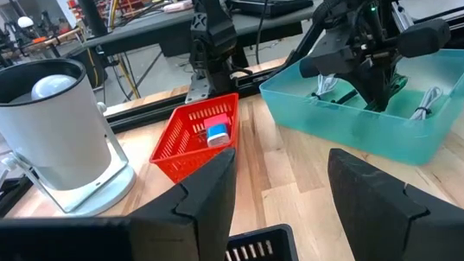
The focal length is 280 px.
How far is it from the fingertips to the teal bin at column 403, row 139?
Around 24.2 centimetres to the teal bin at column 403, row 139.
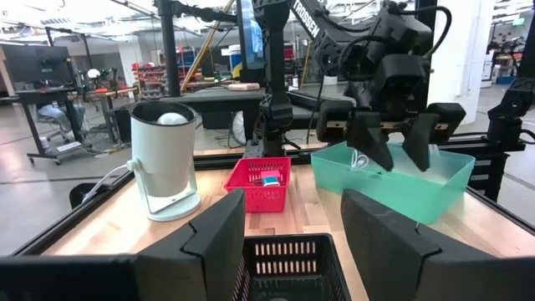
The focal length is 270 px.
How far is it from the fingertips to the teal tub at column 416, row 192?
Around 37.1 centimetres to the teal tub at column 416, row 192.
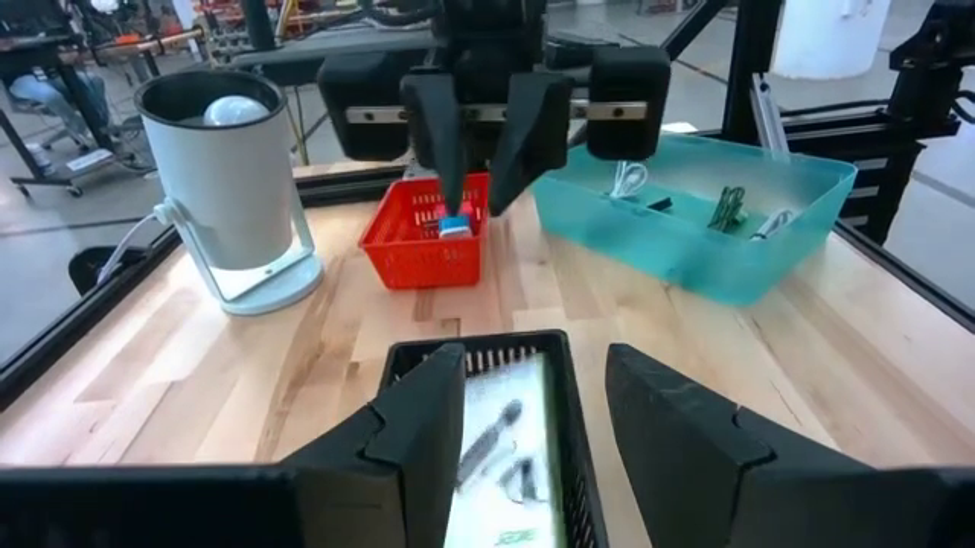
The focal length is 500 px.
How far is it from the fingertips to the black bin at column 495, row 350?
Around 20.1 centimetres to the black bin at column 495, row 350.
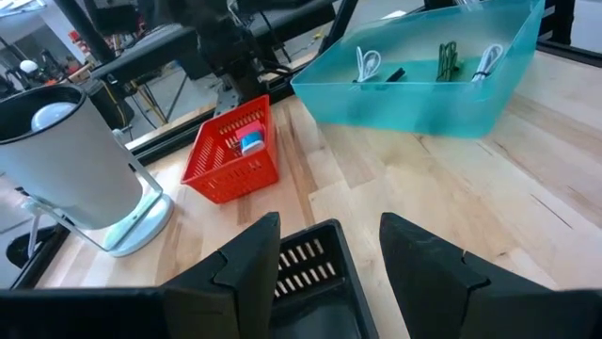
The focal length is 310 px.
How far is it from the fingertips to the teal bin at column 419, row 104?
Around 24.0 centimetres to the teal bin at column 419, row 104.
